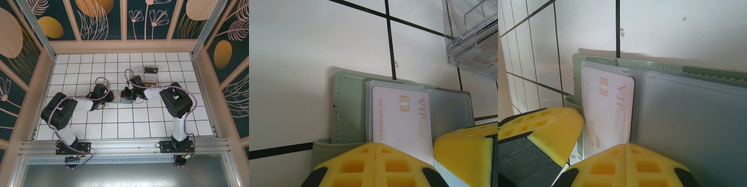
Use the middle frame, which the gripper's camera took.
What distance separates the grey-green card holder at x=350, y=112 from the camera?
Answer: Its depth is about 101 mm.
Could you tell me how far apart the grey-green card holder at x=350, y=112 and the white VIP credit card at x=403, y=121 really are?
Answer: It comes to 39 mm.
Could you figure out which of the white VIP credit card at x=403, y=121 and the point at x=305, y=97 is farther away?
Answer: Looks like the white VIP credit card at x=403, y=121.
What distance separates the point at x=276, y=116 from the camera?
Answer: Somewhere near 82 mm.
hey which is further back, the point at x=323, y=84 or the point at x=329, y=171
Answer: The more distant is the point at x=323, y=84.
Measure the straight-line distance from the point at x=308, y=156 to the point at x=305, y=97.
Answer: 34 mm or so.
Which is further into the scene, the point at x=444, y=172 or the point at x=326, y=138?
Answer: Farther: the point at x=444, y=172
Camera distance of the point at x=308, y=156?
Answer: 87 mm from the camera.
